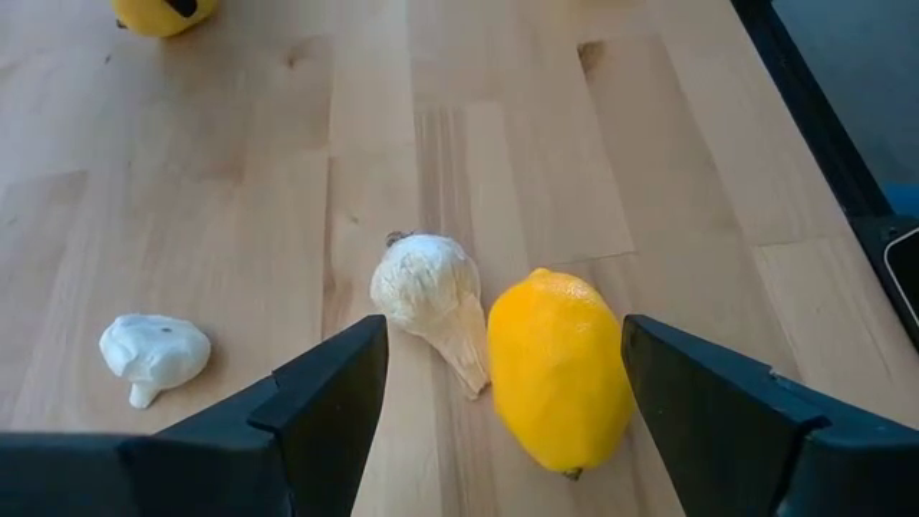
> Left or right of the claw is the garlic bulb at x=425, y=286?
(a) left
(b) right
a
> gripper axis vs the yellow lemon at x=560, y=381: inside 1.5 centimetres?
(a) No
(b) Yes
a
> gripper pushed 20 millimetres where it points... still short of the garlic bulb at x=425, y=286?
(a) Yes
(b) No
a
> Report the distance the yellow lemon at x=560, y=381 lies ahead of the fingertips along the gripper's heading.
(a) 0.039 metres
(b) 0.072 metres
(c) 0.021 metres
c
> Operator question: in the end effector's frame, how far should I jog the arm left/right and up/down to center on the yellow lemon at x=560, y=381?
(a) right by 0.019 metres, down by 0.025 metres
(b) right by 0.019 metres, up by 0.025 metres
a
